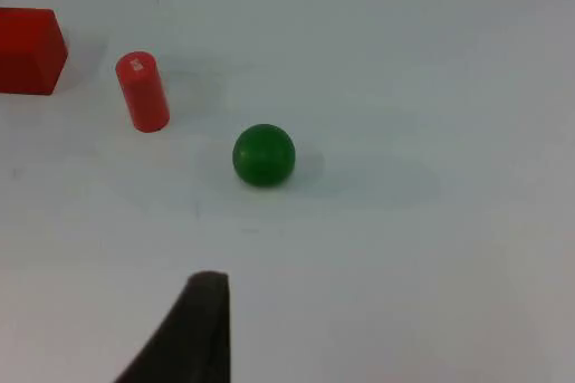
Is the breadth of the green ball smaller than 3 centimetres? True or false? False
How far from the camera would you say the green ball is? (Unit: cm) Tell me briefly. Somewhere near 45.2 centimetres.
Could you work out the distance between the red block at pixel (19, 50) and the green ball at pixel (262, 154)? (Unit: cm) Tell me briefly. About 20.5 centimetres apart.
